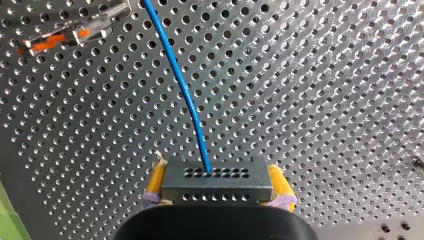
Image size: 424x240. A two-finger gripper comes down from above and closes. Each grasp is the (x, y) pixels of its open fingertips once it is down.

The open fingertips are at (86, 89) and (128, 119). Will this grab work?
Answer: No

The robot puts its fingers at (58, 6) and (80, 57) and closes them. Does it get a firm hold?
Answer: Yes

